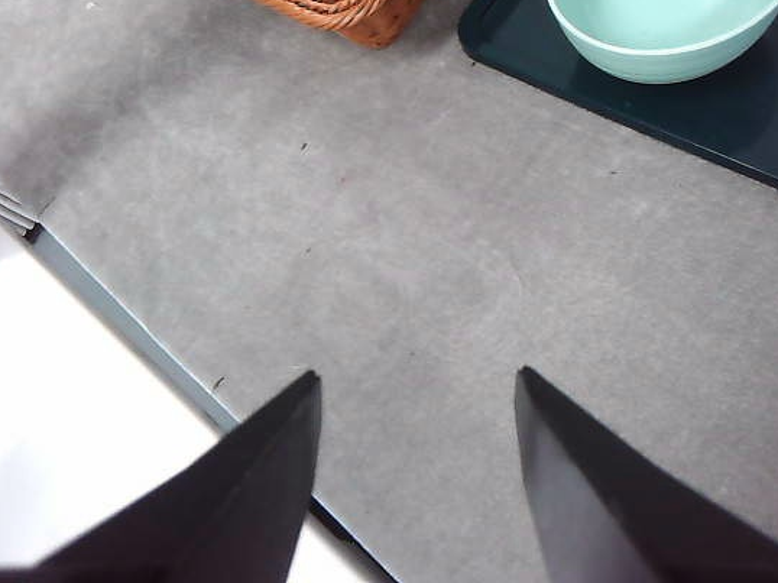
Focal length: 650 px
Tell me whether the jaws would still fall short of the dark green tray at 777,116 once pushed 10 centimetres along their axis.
yes

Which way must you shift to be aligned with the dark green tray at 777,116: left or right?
right

